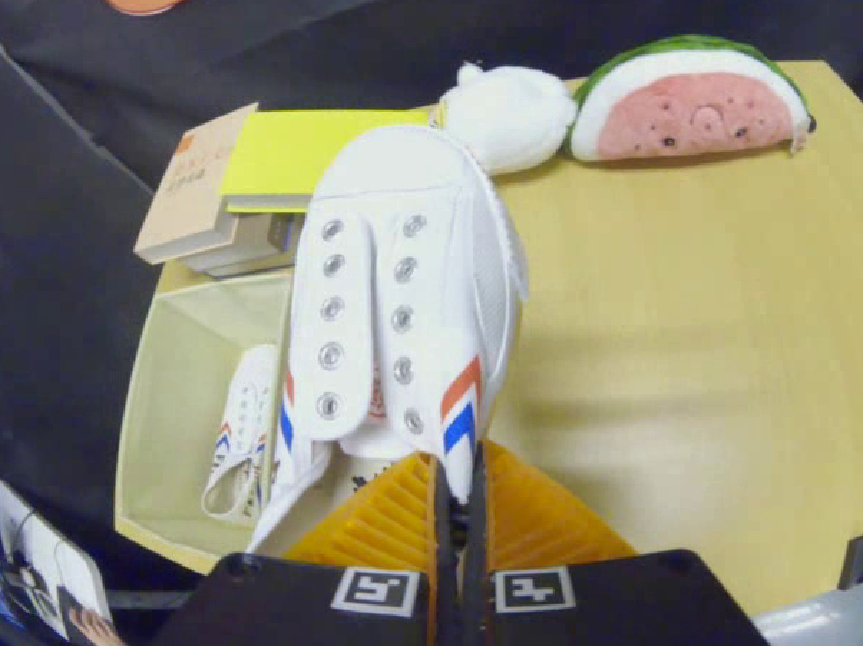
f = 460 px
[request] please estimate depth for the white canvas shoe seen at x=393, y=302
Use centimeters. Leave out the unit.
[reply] 14.2
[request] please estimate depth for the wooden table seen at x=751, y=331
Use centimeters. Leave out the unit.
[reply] 36.7
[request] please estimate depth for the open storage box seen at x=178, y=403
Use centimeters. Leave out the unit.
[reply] 39.3
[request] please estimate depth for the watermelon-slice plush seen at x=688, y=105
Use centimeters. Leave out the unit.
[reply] 41.7
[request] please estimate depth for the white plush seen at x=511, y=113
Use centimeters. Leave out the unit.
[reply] 48.4
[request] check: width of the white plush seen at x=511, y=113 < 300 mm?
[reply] Yes
